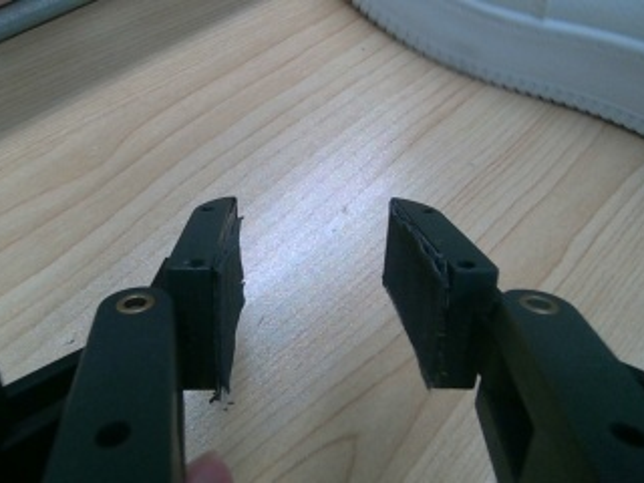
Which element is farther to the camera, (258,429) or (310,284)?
(310,284)

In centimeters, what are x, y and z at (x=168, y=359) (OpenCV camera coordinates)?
(-2.2, 1.7, 6.0)

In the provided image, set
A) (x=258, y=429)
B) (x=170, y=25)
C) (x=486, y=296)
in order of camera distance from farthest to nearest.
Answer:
(x=170, y=25) > (x=258, y=429) > (x=486, y=296)

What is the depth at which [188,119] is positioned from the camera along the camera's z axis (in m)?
0.16

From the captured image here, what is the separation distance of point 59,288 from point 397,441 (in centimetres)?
10.9

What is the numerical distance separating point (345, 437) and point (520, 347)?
71mm

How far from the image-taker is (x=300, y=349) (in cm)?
13.1

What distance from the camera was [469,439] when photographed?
12.7 cm

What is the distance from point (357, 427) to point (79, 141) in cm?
13.4

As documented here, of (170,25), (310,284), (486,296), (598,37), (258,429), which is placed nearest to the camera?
(486,296)

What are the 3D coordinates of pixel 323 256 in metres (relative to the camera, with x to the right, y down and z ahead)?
(0.000, 0.005, 0.146)

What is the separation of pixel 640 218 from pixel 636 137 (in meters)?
0.04

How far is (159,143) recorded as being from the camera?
15.6 centimetres

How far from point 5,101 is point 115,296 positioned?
0.13 m

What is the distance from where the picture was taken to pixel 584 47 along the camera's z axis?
168 mm

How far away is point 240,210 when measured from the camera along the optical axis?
14.9 cm

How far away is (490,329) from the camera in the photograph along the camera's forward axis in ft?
0.26

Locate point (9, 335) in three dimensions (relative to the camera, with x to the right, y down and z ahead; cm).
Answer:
(-9.0, 2.7, 11.8)

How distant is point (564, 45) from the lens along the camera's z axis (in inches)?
6.81

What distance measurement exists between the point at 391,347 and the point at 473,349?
0.178 feet

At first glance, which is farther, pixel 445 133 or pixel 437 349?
pixel 445 133

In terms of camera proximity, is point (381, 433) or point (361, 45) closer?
point (381, 433)

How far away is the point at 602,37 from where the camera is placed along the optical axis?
162 millimetres
